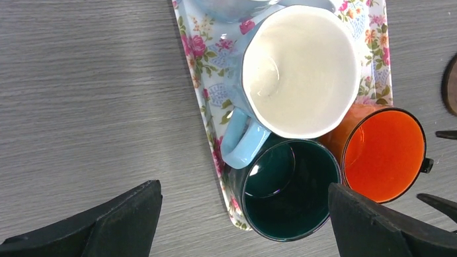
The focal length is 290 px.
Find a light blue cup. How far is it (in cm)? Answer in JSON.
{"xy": [292, 80], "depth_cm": 25.6}
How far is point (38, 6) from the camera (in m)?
0.229
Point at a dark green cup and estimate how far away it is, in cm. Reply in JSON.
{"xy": [280, 185], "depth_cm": 31.4}
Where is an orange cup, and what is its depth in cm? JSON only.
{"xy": [375, 143], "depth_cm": 29.9}
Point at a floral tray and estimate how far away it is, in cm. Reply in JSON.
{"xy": [208, 36], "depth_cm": 26.7}
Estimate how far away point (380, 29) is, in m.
0.305
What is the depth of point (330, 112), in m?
0.199
